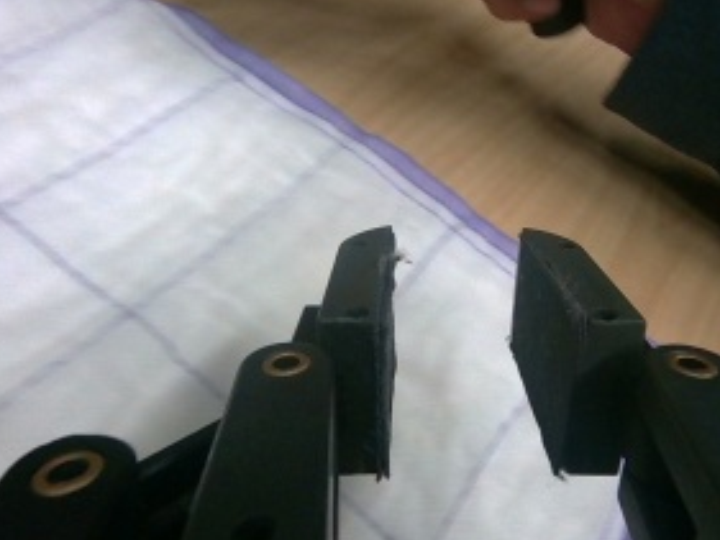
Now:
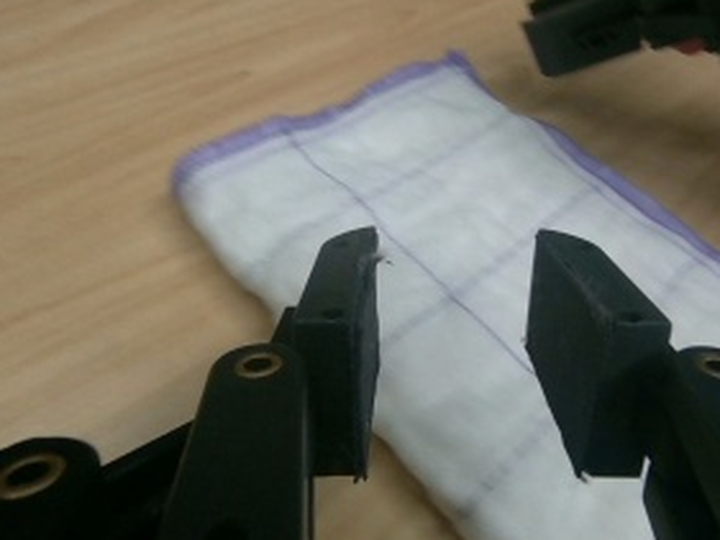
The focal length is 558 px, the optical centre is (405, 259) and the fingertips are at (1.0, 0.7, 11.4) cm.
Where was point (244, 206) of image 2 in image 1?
out of view
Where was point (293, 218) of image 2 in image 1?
out of view
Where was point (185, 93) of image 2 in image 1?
out of view
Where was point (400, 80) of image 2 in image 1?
out of view
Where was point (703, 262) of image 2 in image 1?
[348, 146]
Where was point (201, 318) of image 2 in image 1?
out of view
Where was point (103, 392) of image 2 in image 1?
out of view
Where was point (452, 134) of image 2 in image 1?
[46, 22]
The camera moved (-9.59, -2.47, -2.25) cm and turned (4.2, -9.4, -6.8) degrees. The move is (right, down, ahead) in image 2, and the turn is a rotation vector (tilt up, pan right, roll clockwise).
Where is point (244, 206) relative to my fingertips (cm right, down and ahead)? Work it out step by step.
In image 1: out of view, so can't triangulate
Depth: about 18.4 cm
Right of the camera = (x - centre x) * depth / focal length = (244 - 405) * 18.4 / 558 = -5.3 cm
Down from the camera = (y - centre y) * depth / focal length = (206 - 259) * 18.4 / 558 = -1.7 cm
From the fingertips = (right, down, depth) - fingertips = (-5.3, -1.7, 18.4) - (1.0, 0.7, 11.4) = (-6.3, -2.4, 7.0) cm
Would the fingertips close on that exact spot? no
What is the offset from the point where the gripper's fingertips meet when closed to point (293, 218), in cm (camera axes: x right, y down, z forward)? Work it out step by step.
In image 1: out of view, so can't triangulate
Depth: about 18.6 cm
Right of the camera = (x - centre x) * depth / focal length = (293 - 405) * 18.6 / 558 = -3.7 cm
Down from the camera = (y - centre y) * depth / focal length = (218 - 259) * 18.6 / 558 = -1.4 cm
From the fingertips = (right, down, depth) - fingertips = (-3.7, -1.4, 18.6) - (1.0, 0.7, 11.4) = (-4.7, -2.1, 7.2) cm
Would the fingertips close on that exact spot? no
